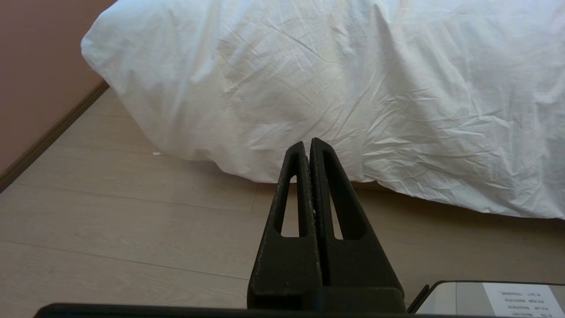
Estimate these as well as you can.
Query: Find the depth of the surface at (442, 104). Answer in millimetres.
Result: Approximately 497mm.
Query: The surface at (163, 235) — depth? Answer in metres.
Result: Somewhere near 0.842m.
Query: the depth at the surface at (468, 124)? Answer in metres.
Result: It's roughly 0.500m from the lens.
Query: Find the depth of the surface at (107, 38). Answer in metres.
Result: Roughly 0.604m from the viewpoint.
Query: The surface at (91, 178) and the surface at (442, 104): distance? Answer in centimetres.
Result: Approximately 109.0cm.
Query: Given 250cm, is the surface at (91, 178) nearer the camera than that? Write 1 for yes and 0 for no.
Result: 1
